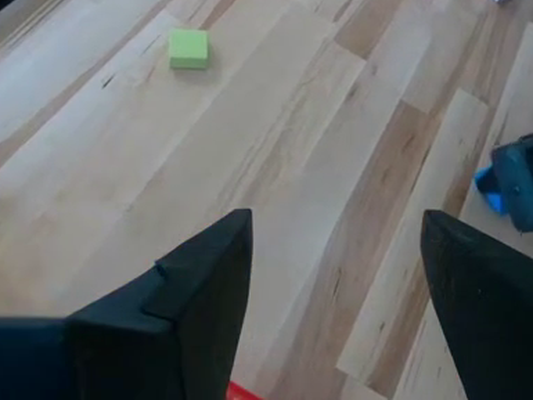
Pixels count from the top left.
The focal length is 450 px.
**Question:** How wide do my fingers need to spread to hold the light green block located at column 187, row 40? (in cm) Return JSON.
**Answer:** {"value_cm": 3.1}

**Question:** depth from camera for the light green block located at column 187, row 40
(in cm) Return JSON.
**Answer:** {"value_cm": 37.2}

